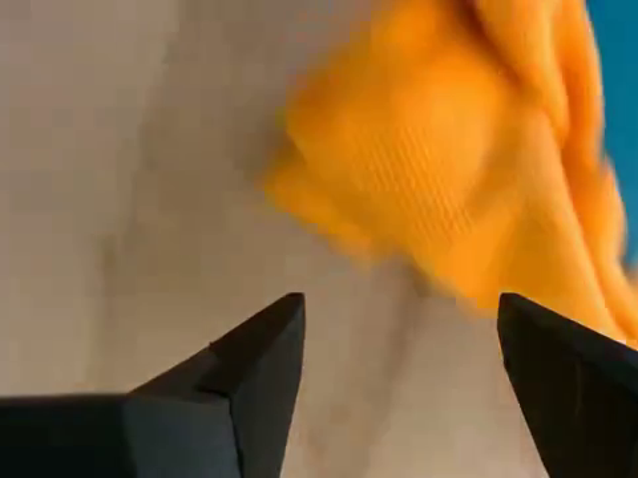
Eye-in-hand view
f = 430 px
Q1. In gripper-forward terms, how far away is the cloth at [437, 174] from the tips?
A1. 2.6 centimeters

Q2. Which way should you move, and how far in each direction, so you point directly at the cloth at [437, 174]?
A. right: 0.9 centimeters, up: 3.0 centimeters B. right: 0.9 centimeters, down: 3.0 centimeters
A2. A

